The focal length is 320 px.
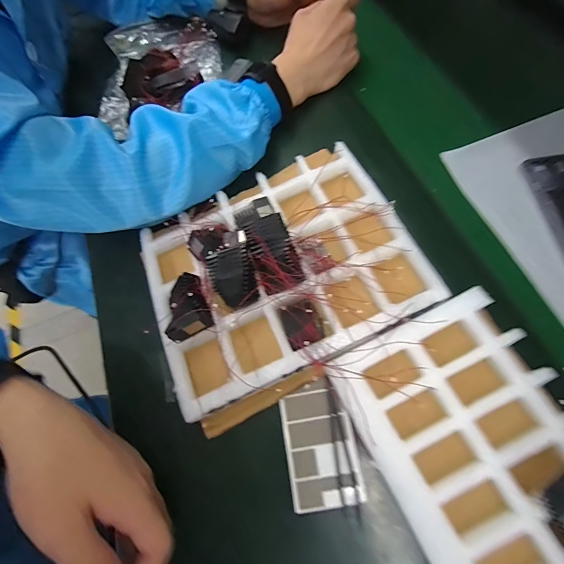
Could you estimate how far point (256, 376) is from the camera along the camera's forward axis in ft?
0.880

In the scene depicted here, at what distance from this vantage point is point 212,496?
39.4cm

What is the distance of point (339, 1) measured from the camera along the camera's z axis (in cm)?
37.7

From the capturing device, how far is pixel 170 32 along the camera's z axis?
0.529 meters

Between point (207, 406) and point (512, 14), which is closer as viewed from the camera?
point (207, 406)

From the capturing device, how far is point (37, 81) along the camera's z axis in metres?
0.406

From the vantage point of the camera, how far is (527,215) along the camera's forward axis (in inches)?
13.09

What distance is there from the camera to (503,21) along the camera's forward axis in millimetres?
584

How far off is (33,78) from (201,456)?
0.533 m

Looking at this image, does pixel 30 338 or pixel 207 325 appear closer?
pixel 207 325

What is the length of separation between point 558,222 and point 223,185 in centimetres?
35.8

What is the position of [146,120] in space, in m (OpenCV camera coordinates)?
(-0.139, -0.166, 0.323)

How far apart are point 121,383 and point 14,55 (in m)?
0.400

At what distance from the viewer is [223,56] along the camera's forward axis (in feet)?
1.559

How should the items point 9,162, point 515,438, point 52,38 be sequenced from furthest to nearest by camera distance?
point 52,38 → point 9,162 → point 515,438

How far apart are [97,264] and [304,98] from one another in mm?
328

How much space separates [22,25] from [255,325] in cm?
43.1

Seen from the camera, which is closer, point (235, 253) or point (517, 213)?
point (235, 253)

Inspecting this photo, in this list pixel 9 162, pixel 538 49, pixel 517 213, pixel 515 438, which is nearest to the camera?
pixel 515 438

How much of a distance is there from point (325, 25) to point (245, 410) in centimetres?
44.6

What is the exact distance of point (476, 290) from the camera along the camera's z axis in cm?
27.4

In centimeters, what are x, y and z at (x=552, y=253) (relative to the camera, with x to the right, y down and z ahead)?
(26.9, -2.8, 31.4)

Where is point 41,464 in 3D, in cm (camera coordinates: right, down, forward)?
(-14.3, 10.8, 18.8)
